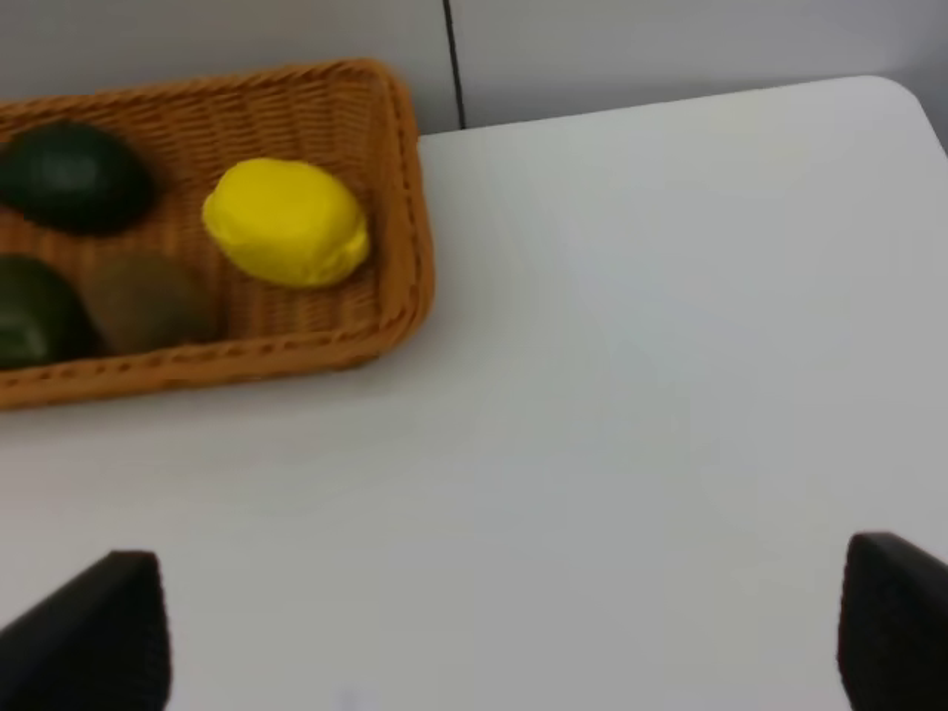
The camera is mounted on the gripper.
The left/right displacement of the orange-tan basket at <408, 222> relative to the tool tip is 3 cm left.
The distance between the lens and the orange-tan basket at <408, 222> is 44 cm.
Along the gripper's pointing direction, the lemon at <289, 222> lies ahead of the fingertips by 34 cm.
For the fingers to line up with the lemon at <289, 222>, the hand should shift 9 cm left.
